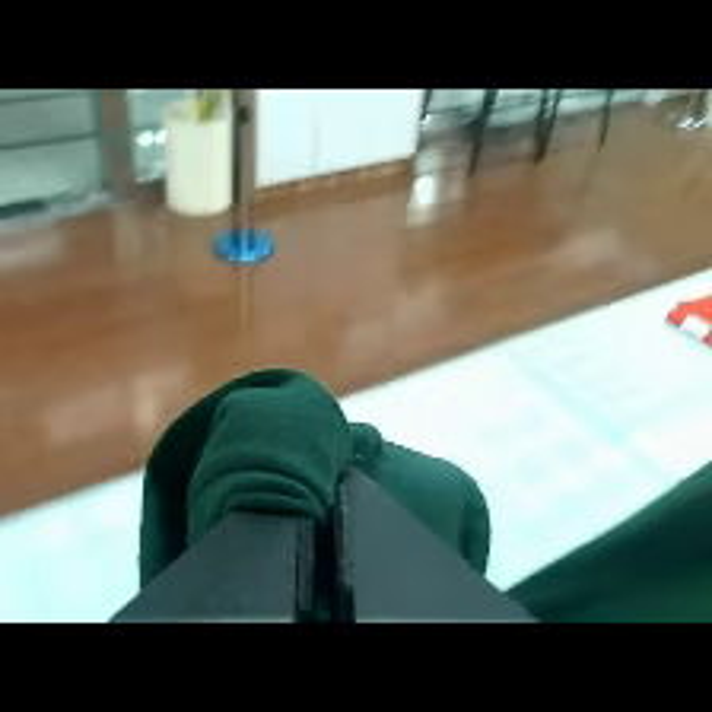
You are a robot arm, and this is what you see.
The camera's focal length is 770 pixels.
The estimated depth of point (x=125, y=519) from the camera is 872 mm.
